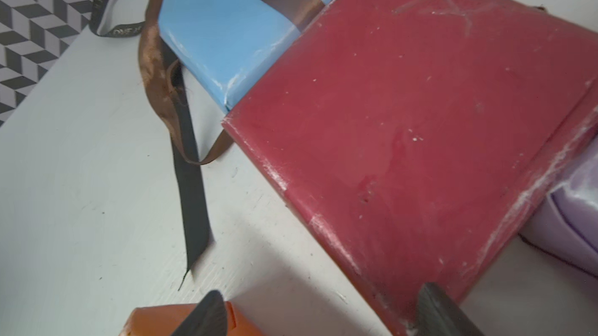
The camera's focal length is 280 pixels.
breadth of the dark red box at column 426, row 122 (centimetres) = 13.3
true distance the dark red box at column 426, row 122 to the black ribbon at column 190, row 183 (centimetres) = 20.4
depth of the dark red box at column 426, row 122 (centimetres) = 12.3
